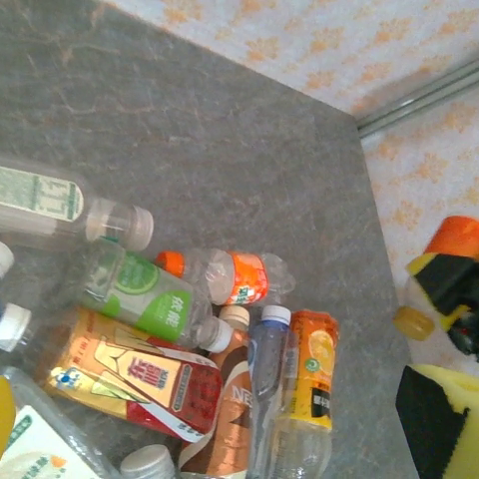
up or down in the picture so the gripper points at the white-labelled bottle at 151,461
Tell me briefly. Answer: Looks like down.
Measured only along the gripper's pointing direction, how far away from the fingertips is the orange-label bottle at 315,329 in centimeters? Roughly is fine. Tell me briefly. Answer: About 29 centimetres, forward only.
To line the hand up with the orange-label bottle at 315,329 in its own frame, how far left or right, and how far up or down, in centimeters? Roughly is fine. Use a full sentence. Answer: It's 13 centimetres to the right and 21 centimetres down in the gripper's frame.
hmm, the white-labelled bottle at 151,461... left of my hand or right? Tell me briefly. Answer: Easy: left.
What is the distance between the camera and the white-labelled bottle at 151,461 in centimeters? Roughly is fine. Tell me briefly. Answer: Depth: 30 centimetres.
